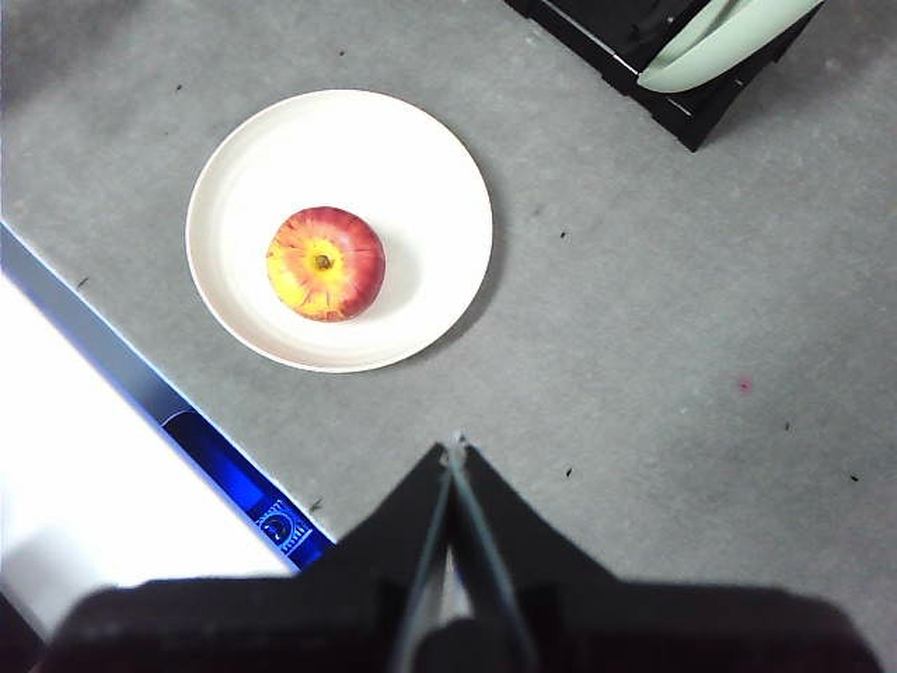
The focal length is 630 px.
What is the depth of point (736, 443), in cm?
41.3
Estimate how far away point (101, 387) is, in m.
0.409
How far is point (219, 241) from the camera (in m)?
0.421
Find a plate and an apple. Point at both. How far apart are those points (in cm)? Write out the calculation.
Plate: at (422, 168), depth ≈ 44.6 cm
Apple: at (325, 261), depth ≈ 37.4 cm
Gap in the image plane ≈ 9.1 cm
Depth gap = 44.6 - 37.4 = 7.2 cm
Distance = sqrt(gap in the image plane^2 + depth gap^2) = sqrt(9.1^2 + 7.2^2) = 11.6 cm
